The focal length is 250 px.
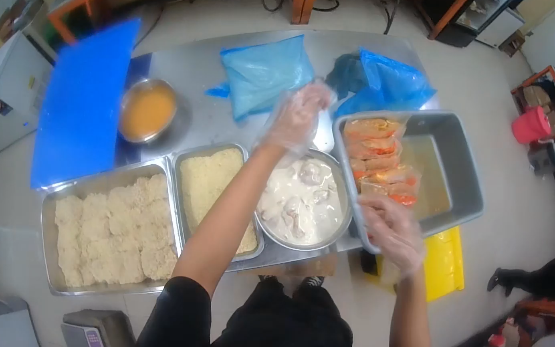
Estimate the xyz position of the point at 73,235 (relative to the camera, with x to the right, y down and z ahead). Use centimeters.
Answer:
(-62.6, 16.9, 54.5)

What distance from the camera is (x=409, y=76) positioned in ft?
1.984

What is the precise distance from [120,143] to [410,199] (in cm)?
85.9

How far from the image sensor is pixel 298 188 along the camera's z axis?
1.884 feet

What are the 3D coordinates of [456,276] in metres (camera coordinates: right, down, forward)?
(0.834, 0.465, 0.860)

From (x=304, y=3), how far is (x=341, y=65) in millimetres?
1274

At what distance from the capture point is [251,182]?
1.219 ft

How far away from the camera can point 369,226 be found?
0.382 m

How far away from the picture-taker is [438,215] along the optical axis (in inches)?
26.51

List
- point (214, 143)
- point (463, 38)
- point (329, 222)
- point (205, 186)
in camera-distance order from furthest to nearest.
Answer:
1. point (463, 38)
2. point (214, 143)
3. point (205, 186)
4. point (329, 222)

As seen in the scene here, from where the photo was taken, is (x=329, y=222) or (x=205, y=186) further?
(x=205, y=186)

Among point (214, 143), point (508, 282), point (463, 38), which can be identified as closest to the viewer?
point (214, 143)

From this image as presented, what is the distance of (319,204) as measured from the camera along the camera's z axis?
0.570m

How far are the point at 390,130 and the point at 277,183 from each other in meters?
0.318

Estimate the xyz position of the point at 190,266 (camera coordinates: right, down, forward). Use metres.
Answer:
(-0.131, 0.134, 0.330)

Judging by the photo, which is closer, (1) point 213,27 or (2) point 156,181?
(2) point 156,181

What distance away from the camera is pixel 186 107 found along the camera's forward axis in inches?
27.86

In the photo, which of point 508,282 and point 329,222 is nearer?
point 329,222

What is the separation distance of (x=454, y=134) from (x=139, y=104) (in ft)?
3.421

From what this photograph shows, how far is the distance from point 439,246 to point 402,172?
0.548m

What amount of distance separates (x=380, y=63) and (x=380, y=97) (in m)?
0.102

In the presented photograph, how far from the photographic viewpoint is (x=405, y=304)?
335 millimetres

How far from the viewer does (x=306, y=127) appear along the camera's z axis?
36.7 cm
